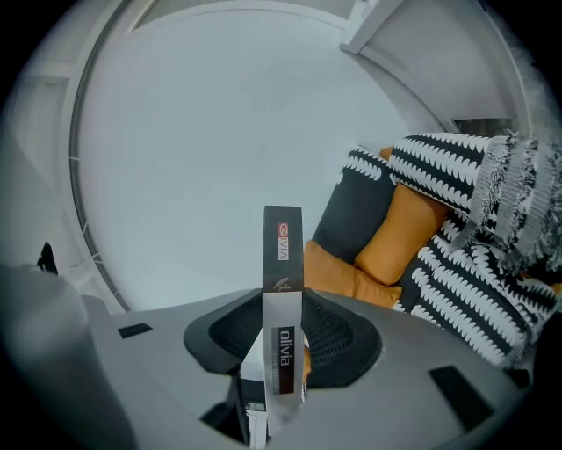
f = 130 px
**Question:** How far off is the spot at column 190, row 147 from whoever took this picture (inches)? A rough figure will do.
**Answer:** 16 in

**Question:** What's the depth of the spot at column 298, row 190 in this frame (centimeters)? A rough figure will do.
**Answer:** 50 cm

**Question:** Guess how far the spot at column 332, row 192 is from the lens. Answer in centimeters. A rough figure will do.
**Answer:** 50 cm

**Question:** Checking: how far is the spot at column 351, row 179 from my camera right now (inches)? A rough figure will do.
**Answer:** 17 in

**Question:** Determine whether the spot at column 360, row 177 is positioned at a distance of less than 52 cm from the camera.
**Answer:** Yep

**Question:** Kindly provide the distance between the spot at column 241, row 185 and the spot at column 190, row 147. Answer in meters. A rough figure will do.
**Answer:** 0.27 m

